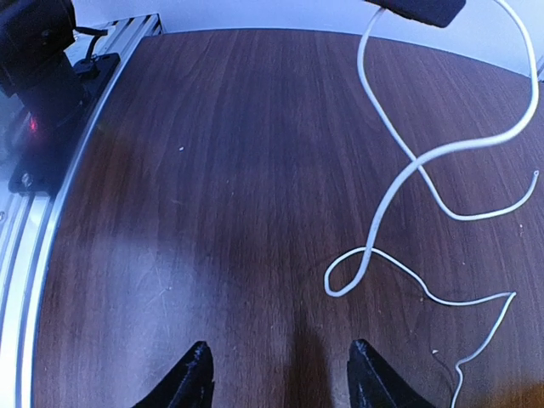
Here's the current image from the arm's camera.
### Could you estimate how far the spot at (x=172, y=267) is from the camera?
0.181 meters

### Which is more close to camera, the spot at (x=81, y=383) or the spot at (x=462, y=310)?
the spot at (x=81, y=383)

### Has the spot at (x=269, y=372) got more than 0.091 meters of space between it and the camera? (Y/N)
Y

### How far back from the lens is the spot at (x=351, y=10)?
0.343 meters

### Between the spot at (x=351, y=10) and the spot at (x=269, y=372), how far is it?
0.438 meters

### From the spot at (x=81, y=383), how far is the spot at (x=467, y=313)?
0.277 meters

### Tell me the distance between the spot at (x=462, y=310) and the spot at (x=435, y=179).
0.111 meters

